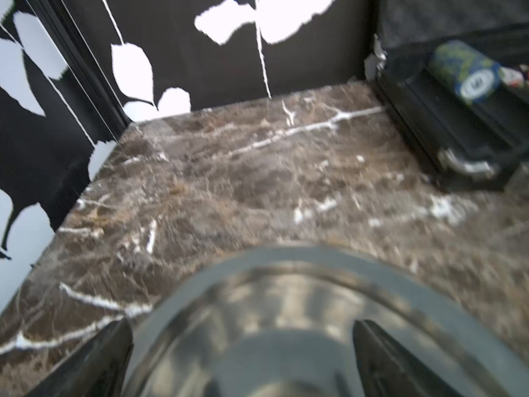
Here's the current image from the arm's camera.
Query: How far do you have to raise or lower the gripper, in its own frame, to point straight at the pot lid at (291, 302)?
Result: down 1.8 inches
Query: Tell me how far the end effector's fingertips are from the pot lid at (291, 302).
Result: 3.1 inches
